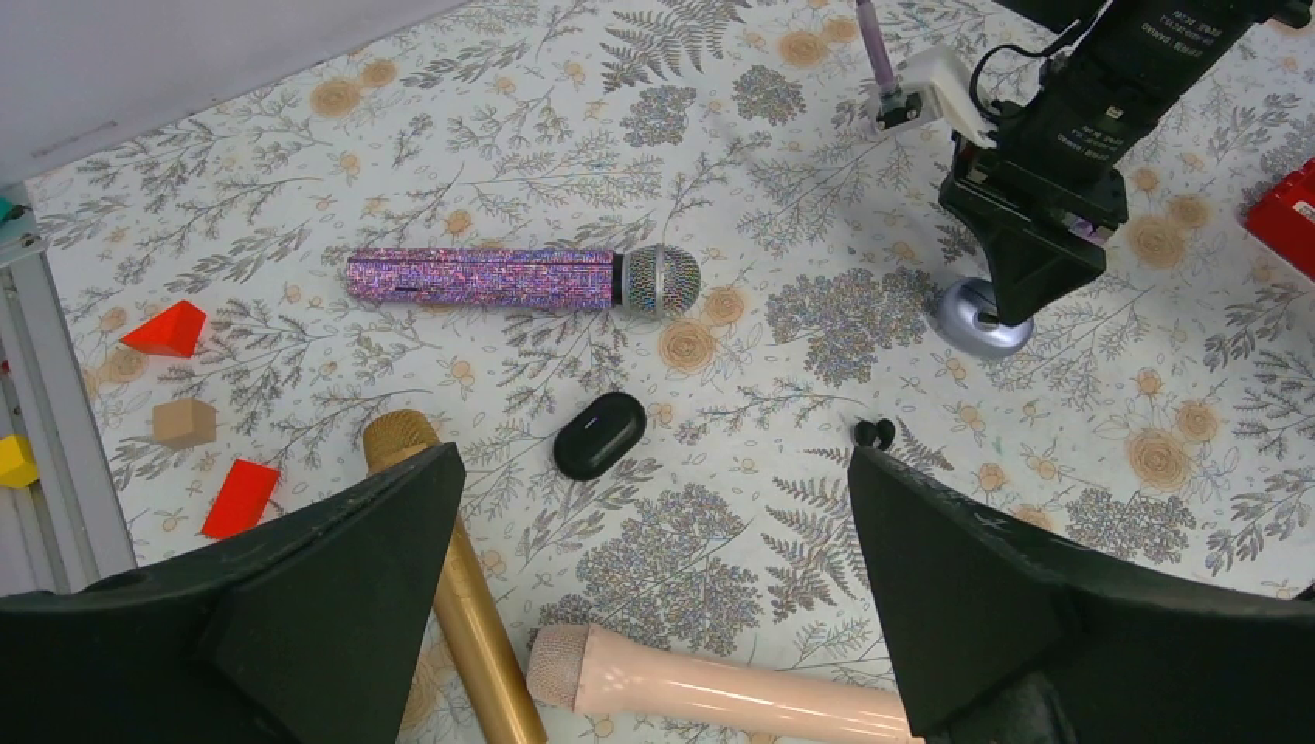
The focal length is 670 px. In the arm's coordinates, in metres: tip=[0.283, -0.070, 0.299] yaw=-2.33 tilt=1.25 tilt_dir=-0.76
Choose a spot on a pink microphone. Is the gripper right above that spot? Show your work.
Pink microphone: pixel (714, 690)
Where the gripper would land: (657, 577)
Gap right in the image ≈ 0.032 m
Gap up in the image ≈ -0.062 m
Image right, in the arm's axes = (cos(yaw), sin(yaw)) = (cos(-2.33), sin(-2.33)) = (-0.688, -0.725)
Image up, in the arm's axes = (-sin(yaw), cos(yaw)) = (0.725, -0.688)
Move = gap right × image right + gap up × image up = 0.032 × (-0.688, -0.725) + (-0.062) × (0.725, -0.688) = (-0.067, 0.019) m
New position = tip + move = (0.283, -0.070) + (-0.067, 0.019) = (0.216, -0.051) m
Length of the move = √((-0.067)² + 0.019²) = 0.070 m
Lined up (within 0.02 m)? 0.070 ≥ 0.02, so no
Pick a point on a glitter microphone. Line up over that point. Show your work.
Glitter microphone: pixel (520, 279)
Where the gripper would land: (657, 577)
Gap right in the image ≈ -0.091 m
Gap up in the image ≈ 0.187 m
Image right, in the arm's axes = (cos(yaw), sin(yaw)) = (cos(-2.33), sin(-2.33)) = (-0.688, -0.725)
Image up, in the arm's axes = (-sin(yaw), cos(yaw)) = (0.725, -0.688)
Move = gap right × image right + gap up × image up = -0.091 × (-0.688, -0.725) + 0.187 × (0.725, -0.688) = (0.198, -0.063) m
New position = tip + move = (0.283, -0.070) + (0.198, -0.063) = (0.481, -0.133) m
Length of the move = √(0.198² + (-0.063)²) = 0.208 m
Lined up before moving (within 0.02 m)? 0.208 ≥ 0.02, so no
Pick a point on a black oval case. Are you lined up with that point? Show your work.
Black oval case: pixel (599, 434)
Where the gripper would land: (657, 577)
Gap right in the image ≈ -0.037 m
Gap up in the image ≈ 0.085 m
Image right, in the arm's axes = (cos(yaw), sin(yaw)) = (cos(-2.33), sin(-2.33)) = (-0.688, -0.725)
Image up, in the arm's axes = (-sin(yaw), cos(yaw)) = (0.725, -0.688)
Move = gap right × image right + gap up × image up = -0.037 × (-0.688, -0.725) + 0.085 × (0.725, -0.688) = (0.087, -0.032) m
New position = tip + move = (0.283, -0.070) + (0.087, -0.032) = (0.370, -0.102) m
Length of the move = √(0.087² + (-0.032)²) = 0.093 m
Lined up (within 0.02 m)? 0.093 ≥ 0.02, so no
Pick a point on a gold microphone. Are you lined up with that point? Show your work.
Gold microphone: pixel (458, 620)
Where the gripper would land: (657, 577)
Gap right in the image ≈ -0.112 m
Gap up in the image ≈ -0.027 m
Image right, in the arm's axes = (cos(yaw), sin(yaw)) = (cos(-2.33), sin(-2.33)) = (-0.688, -0.725)
Image up, in the arm's axes = (-sin(yaw), cos(yaw)) = (0.725, -0.688)
Move = gap right × image right + gap up × image up = -0.112 × (-0.688, -0.725) + (-0.027) × (0.725, -0.688) = (0.057, 0.100) m
New position = tip + move = (0.283, -0.070) + (0.057, 0.100) = (0.340, 0.030) m
Length of the move = √(0.057² + 0.100²) = 0.115 m
Lined up (within 0.02 m)? 0.115 ≥ 0.02, so no
